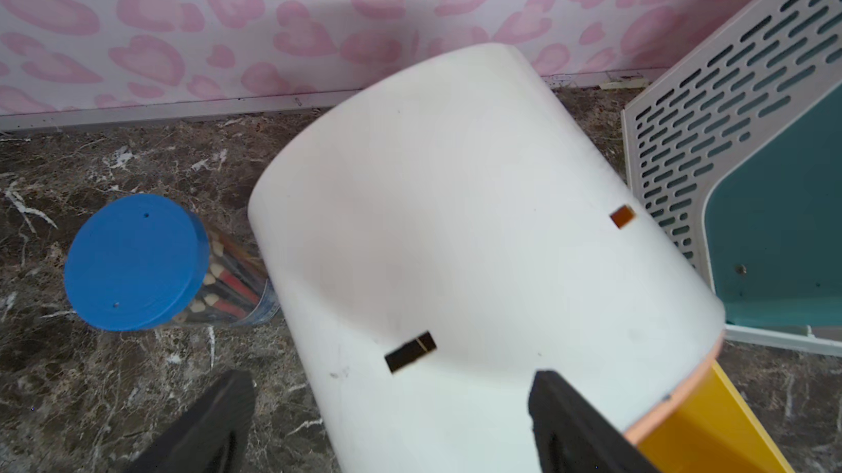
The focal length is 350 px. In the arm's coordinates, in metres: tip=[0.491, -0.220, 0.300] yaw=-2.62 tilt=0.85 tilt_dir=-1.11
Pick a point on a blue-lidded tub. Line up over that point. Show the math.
Blue-lidded tub: pixel (136, 261)
Going straight down, the gripper lands at: (384, 372)
Offset right in the picture ≈ -0.130 m
Offset up in the picture ≈ 0.048 m
Picture right, in the arm's axes = (cos(yaw), sin(yaw)) = (cos(-2.62), sin(-2.62)) = (-0.867, -0.498)
Picture up, in the arm's axes = (-sin(yaw), cos(yaw)) = (0.498, -0.867)
Move = offset right * picture right + offset up * picture up = -0.130 * (-0.867, -0.498) + 0.048 * (0.498, -0.867) = (0.137, 0.023) m
New position = tip + move = (0.491, -0.220) + (0.137, 0.023) = (0.628, -0.197) m
Length of the move = sqrt(0.137^2 + 0.023^2) = 0.139 m
Lined up before the move (within 0.02 m)? 0.139 >= 0.02, so no
